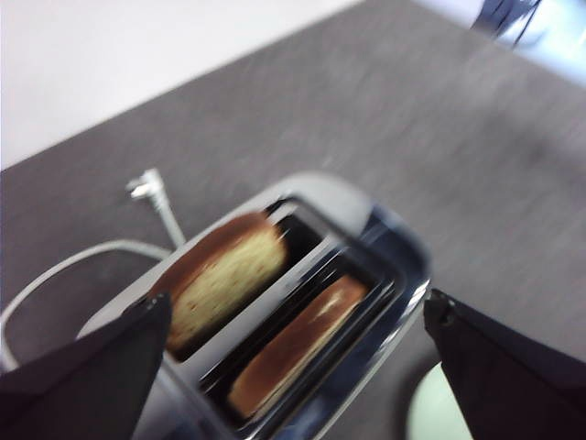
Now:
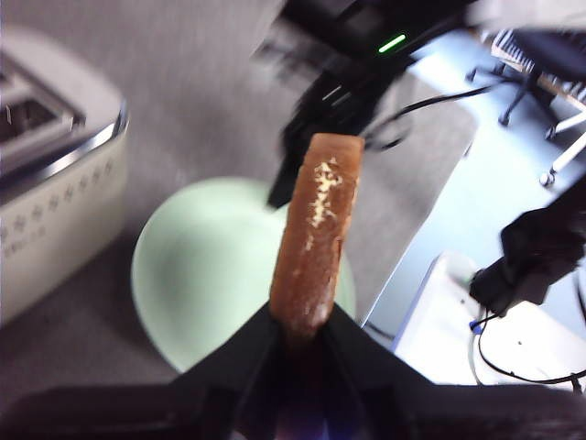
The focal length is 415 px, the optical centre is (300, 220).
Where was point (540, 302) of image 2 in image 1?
out of view
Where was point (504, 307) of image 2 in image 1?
out of view
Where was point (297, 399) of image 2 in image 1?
moved
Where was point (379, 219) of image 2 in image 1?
out of view
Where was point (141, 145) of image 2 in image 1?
hidden
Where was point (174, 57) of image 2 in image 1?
[389, 131]
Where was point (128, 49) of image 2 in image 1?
[346, 129]
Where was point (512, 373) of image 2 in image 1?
out of view
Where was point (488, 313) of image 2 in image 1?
out of view
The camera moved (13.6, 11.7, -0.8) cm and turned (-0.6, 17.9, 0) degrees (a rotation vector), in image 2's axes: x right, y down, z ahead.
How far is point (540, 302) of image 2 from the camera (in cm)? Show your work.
Match in image 1: out of view, so can't triangulate
Depth ≈ 50.2 cm
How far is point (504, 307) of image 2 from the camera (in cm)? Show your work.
Match in image 1: out of view, so can't triangulate
Depth ≈ 53.6 cm
